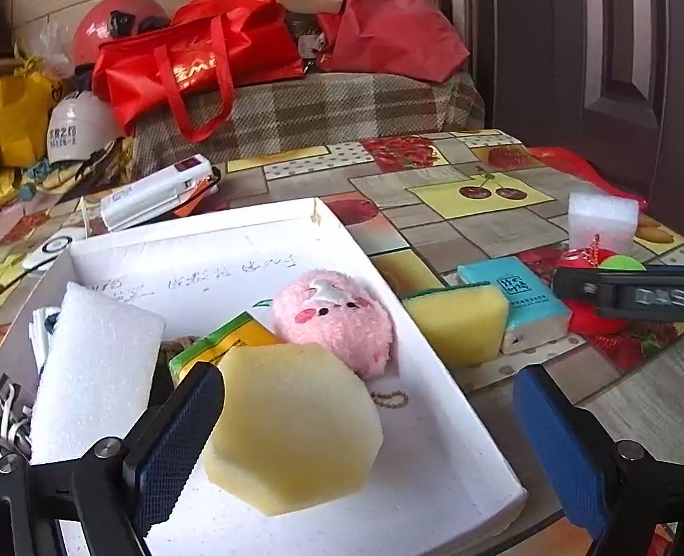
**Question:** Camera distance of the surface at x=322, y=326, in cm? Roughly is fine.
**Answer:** 19 centimeters

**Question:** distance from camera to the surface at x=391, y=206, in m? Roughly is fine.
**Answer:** 0.42 meters

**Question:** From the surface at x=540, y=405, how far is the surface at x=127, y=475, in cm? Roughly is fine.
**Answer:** 10 centimeters

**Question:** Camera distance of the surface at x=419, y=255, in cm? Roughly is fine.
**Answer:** 33 centimeters

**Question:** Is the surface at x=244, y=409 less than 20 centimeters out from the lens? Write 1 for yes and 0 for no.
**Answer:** 1

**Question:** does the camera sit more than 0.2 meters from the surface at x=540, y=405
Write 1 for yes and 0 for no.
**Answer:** 0

